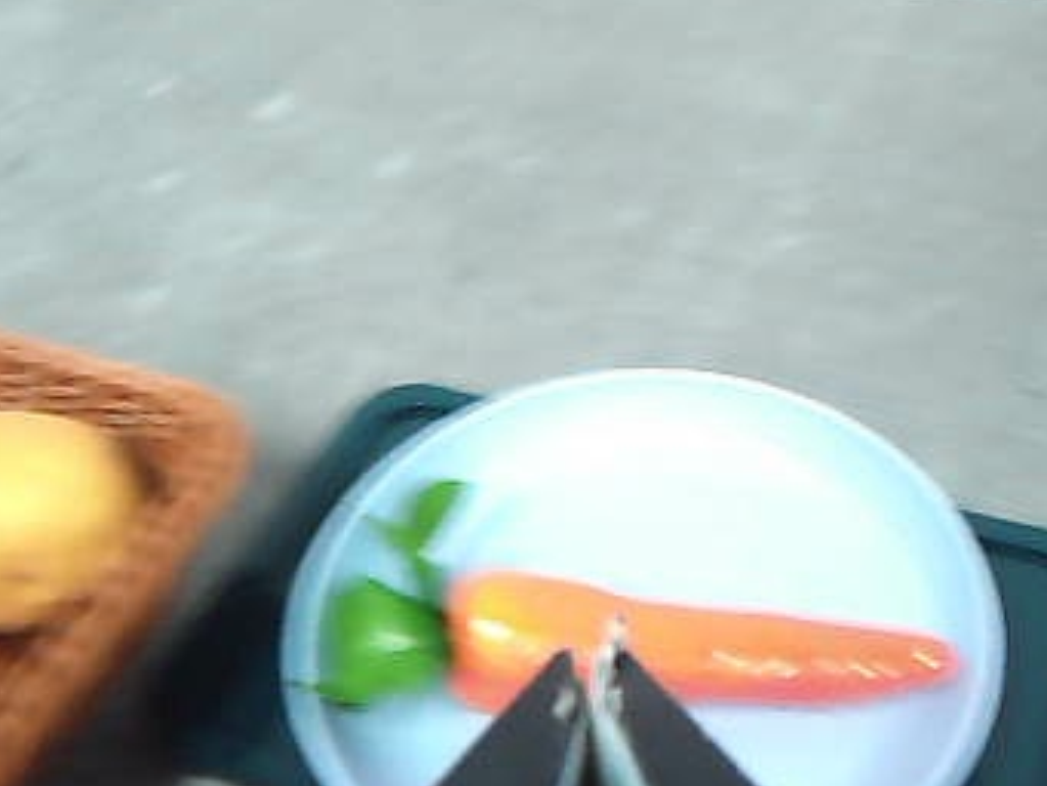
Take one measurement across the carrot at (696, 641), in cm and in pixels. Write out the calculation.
Real span ≈ 13.8 cm
Edges: (449, 641), (944, 641)
Span in the image = 944 - 449 = 495 px
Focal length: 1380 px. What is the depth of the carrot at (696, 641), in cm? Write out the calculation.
Depth = focal length · real span / span in the image = 1380 · 13.8 / 495 = 38.5 cm
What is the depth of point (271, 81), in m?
0.680
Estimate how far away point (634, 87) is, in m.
0.656
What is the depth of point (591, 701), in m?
0.117
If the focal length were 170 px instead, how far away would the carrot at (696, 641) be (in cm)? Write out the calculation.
Depth = focal length · real span / span in the image = 170 · 13.8 / 495 = 4.7 cm
